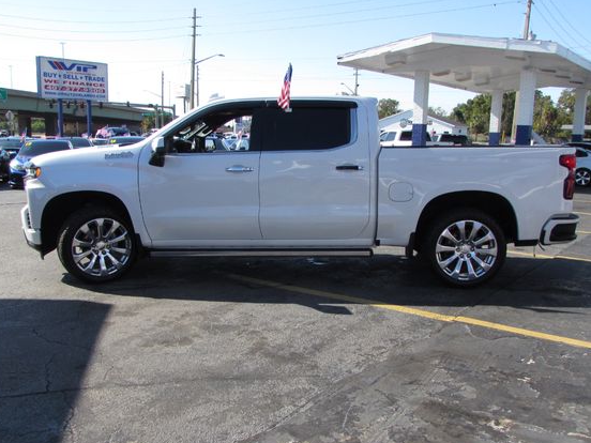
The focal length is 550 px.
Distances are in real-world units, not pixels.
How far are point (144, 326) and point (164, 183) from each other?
1.71 meters

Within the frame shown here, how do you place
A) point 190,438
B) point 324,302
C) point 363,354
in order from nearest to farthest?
point 190,438
point 363,354
point 324,302

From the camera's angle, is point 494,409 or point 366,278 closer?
point 494,409

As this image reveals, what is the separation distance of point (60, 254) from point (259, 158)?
2.48 metres

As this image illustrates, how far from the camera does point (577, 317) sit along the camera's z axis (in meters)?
5.36

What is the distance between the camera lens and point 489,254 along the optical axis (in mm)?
6076

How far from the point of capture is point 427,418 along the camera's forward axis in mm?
3410

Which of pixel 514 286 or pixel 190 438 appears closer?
pixel 190 438

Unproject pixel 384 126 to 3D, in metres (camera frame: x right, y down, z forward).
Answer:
(8.99, -9.53, 55.24)

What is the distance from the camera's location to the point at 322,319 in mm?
5225

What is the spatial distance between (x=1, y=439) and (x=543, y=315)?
475 cm

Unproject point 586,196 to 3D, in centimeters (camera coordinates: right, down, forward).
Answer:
(947, -82, 1785)

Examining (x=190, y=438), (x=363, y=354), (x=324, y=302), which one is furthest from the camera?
(x=324, y=302)

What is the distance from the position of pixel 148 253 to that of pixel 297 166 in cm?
203

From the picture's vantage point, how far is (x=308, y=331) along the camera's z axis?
491 cm

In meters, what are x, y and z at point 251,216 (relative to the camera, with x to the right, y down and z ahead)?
(-0.49, -0.05, 6.01)

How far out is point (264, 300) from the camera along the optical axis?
19.1 ft

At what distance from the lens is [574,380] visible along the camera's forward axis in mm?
3966

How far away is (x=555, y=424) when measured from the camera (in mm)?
3366

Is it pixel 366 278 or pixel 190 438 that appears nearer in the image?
pixel 190 438

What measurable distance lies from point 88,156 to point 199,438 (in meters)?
3.92

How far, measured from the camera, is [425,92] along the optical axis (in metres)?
24.4

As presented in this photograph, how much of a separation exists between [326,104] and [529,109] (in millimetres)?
17581
